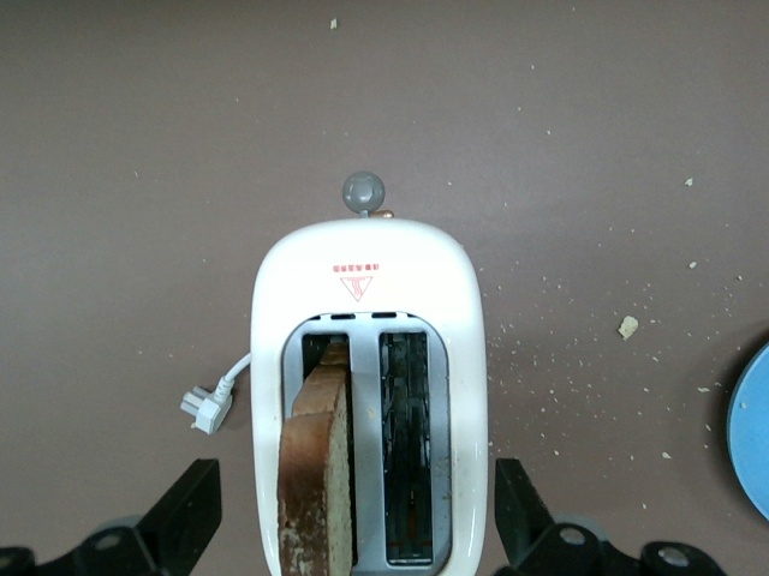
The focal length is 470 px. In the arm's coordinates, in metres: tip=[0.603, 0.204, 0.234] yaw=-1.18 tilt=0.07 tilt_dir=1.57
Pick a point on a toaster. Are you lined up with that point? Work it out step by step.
Toaster: at (367, 360)
Going straight down, the gripper lands at: (380, 398)
Offset right in the image ≈ -0.006 m
Offset up in the image ≈ 0.021 m
Image right, in the arm's axes = (cos(yaw), sin(yaw)) = (cos(-1.18), sin(-1.18)) = (0.381, -0.925)
Image up, in the arm's axes = (-sin(yaw), cos(yaw)) = (0.925, 0.381)
Move = offset right × image right + offset up × image up = -0.006 × (0.381, -0.925) + 0.021 × (0.925, 0.381) = (0.017, 0.014) m
New position = tip + move = (0.603, 0.204) + (0.017, 0.014) = (0.620, 0.218) m
Distance to move = √(0.017² + 0.014²) = 0.022 m
Lined up (within 0.02 m)? 0.022 ≥ 0.02, so no
